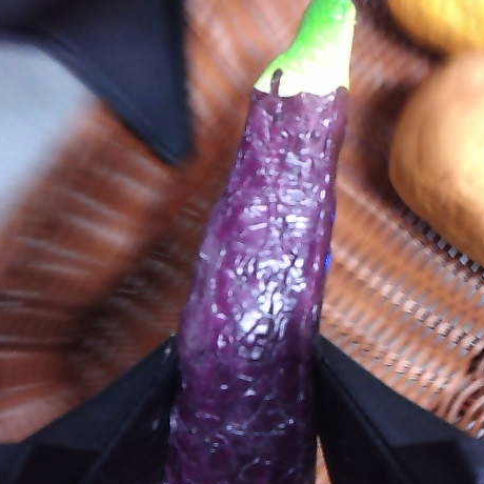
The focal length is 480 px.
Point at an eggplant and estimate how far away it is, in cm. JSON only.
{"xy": [242, 437], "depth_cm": 9.4}
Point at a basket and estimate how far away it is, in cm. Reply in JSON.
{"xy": [76, 260], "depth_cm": 17.9}
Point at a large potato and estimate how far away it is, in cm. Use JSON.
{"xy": [483, 152], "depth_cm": 15.5}
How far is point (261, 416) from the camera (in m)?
0.09
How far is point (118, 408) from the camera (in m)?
0.08
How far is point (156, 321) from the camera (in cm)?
19.4
